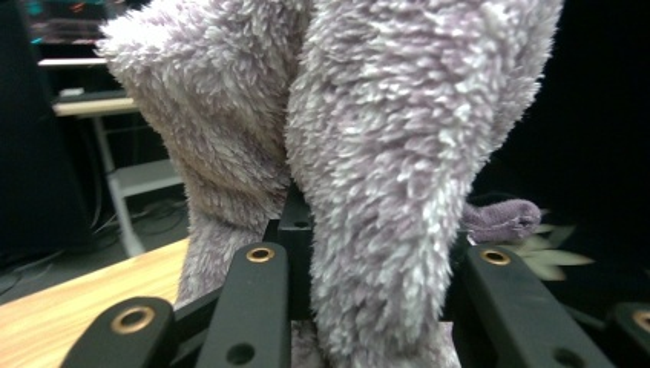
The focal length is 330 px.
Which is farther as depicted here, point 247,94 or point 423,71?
point 247,94

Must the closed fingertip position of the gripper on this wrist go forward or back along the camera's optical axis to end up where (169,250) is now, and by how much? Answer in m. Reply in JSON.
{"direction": "forward", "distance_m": 0.383}

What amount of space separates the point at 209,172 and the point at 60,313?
419mm

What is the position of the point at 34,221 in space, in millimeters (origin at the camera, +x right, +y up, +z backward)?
(-1200, -152, -1362)

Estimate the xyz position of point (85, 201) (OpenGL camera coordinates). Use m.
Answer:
(-1.010, -0.072, -1.389)

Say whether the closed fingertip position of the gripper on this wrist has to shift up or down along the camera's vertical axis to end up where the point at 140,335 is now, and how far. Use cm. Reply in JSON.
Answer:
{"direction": "down", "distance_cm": 1.7}

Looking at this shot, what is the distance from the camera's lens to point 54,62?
52.02 inches

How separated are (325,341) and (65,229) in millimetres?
1717

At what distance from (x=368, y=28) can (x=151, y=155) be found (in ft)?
6.205

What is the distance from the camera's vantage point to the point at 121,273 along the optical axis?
44.7 centimetres

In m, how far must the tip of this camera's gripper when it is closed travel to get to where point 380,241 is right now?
0.047

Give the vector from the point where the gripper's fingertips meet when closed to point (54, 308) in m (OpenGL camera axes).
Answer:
(-0.326, -0.138, -0.273)

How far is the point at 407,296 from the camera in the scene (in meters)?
0.066

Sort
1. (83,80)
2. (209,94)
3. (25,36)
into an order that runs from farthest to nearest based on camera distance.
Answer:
(83,80)
(25,36)
(209,94)

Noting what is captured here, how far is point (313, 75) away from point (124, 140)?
1836 millimetres

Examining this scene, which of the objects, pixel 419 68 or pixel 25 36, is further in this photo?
pixel 25 36

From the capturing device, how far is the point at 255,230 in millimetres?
113

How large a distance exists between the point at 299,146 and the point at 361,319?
41 millimetres

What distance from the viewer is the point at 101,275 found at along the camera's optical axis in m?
0.443

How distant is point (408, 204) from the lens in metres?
0.064

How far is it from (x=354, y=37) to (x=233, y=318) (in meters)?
0.058

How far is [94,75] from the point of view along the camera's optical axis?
143.8 centimetres

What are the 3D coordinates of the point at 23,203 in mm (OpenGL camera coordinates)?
(-1213, -75, -1329)

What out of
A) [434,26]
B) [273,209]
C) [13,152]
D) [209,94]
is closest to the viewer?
[434,26]

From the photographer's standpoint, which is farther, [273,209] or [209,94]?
[273,209]

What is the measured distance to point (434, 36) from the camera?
0.061 metres

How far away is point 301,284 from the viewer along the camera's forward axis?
0.079 metres
